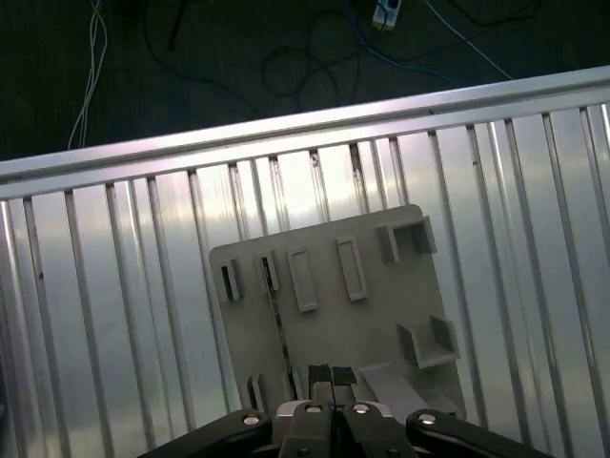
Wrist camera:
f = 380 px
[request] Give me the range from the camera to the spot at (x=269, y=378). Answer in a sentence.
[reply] The range from the camera to the spot at (x=269, y=378) is 35.2 centimeters.
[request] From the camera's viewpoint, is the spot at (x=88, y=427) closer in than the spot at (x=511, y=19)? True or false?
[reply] true
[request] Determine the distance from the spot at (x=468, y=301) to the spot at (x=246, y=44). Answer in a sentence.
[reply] The spot at (x=468, y=301) and the spot at (x=246, y=44) sit about 112.8 centimeters from each other.
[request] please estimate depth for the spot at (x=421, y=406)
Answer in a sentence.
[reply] Along the camera's viewing axis, the spot at (x=421, y=406) is 25.0 centimeters out.
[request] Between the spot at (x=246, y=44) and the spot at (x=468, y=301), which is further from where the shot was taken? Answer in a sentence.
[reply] In terms of distance to the camera, between the spot at (x=468, y=301) and the spot at (x=246, y=44) the larger belongs to the spot at (x=246, y=44).
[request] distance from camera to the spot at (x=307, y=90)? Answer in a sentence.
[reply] The range from the camera to the spot at (x=307, y=90) is 120.8 centimeters.
